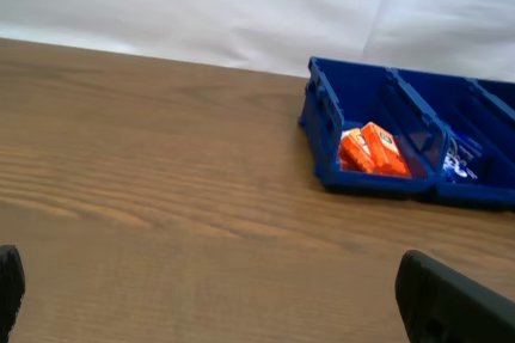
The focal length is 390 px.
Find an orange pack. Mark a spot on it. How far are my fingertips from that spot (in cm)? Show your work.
Where the fingertips would meet: at (202, 273), depth ≈ 9.6 cm
Orange pack: at (390, 160), depth ≈ 37.3 cm
Forward = object depth − fingertip depth = 37.3 − 9.6 = 27.7 cm
Right of the fingertips ≈ 18.2 cm
Down from the fingertips ≈ -0.6 cm
Straight-line distance = √(forward² + right² + down²) = √(27.7² + 18.2² + (-0.6)²) = 33.1 cm
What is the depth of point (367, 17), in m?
0.549
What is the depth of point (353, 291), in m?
0.289
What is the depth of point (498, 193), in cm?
36.2
